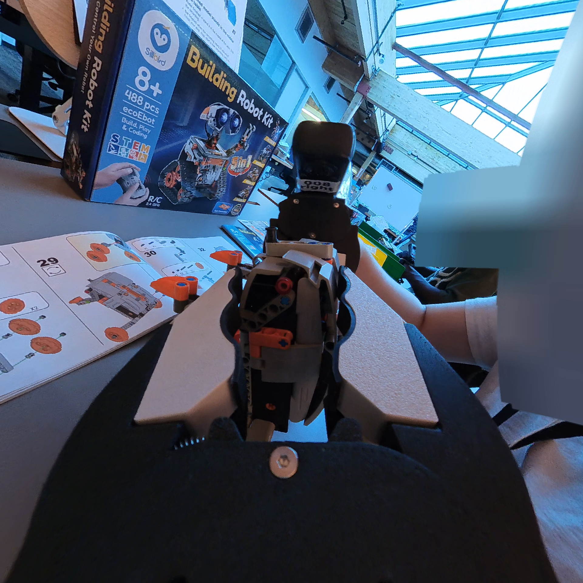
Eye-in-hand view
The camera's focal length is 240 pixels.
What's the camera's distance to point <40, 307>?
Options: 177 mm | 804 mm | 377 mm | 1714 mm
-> 177 mm
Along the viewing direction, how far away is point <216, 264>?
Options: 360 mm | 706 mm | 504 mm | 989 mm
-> 360 mm
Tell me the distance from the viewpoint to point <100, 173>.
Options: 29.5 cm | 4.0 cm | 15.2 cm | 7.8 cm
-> 29.5 cm
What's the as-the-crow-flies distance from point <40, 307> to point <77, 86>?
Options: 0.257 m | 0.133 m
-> 0.257 m
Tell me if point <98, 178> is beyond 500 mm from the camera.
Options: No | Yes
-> No
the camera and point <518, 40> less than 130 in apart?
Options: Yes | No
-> No
